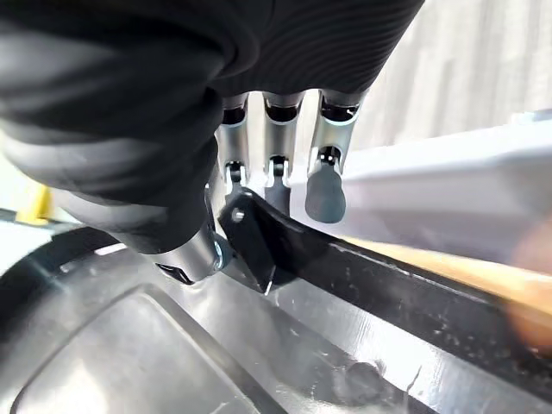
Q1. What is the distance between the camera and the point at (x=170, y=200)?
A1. around 6.9 centimetres

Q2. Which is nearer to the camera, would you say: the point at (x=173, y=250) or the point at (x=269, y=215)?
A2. the point at (x=173, y=250)

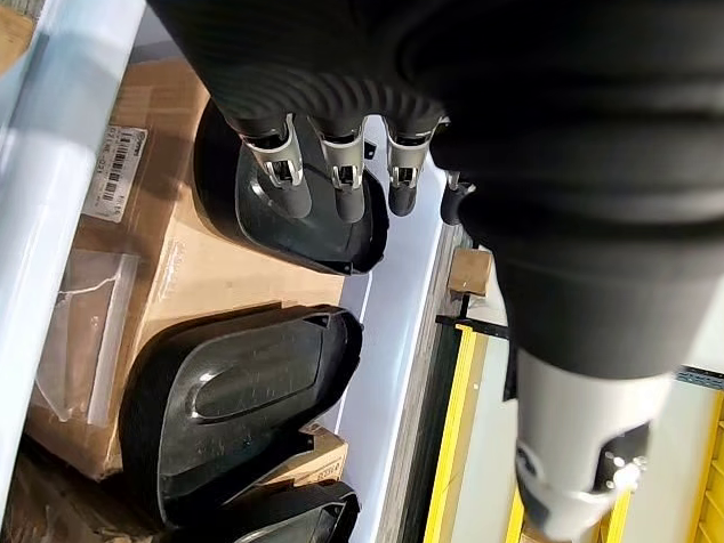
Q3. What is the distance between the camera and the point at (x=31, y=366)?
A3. around 11.6 centimetres

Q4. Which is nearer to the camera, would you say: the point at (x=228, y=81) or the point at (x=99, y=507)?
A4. the point at (x=228, y=81)

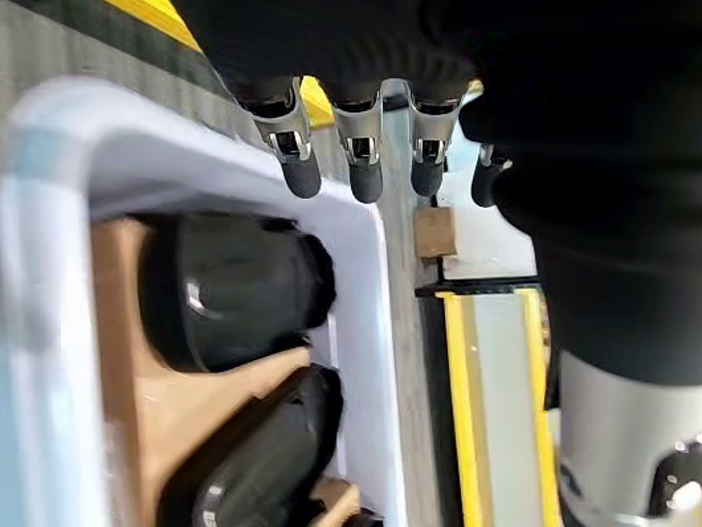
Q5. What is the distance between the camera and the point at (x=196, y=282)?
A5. around 31.3 centimetres

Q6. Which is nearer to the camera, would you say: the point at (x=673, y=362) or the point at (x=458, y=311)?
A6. the point at (x=673, y=362)

